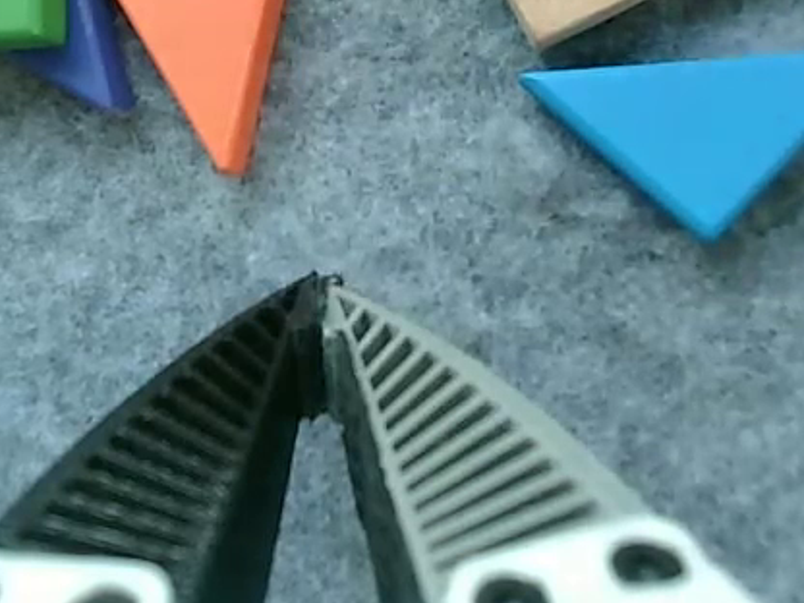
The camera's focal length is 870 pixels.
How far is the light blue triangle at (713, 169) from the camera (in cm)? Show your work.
Physical size ≈ 2.3 cm
Edge pixels: (705, 60), (718, 237)
Size in the image = √((718 − 705)² + (237 − 60)²) = 177 px
Depth = focal length × physical size / size in the image = 870 × 2.3 / 177 = 11.3 cm
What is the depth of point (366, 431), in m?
0.095
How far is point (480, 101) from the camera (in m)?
0.127
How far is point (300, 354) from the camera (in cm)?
11.2
